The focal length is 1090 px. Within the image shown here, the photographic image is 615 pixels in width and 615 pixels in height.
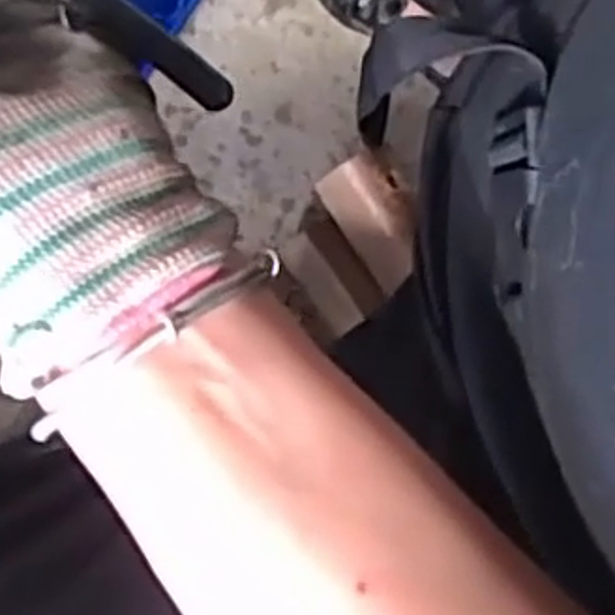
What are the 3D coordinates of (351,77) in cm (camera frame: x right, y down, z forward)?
(3.0, -15.5, 73.5)

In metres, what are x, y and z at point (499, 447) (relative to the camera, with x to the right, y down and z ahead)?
(0.054, 0.039, 0.330)

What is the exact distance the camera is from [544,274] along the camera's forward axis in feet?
0.92

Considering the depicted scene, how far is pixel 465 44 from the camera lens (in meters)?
0.33

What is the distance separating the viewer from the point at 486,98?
13.75 inches

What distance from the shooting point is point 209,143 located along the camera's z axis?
0.72m

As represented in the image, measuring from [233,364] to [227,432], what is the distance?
0.01 metres

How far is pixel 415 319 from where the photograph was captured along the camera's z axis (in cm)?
38.5

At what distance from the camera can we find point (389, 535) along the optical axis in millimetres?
246

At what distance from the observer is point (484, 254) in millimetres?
341

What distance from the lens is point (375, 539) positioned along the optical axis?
0.24 m

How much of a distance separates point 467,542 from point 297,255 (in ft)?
1.49

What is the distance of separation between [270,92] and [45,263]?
51.9cm

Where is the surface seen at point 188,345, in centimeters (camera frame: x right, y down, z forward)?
(-2.6, 0.8, 23.7)

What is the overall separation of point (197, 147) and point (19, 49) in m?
0.46

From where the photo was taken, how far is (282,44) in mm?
732

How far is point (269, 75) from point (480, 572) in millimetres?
522

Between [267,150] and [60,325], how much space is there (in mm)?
510
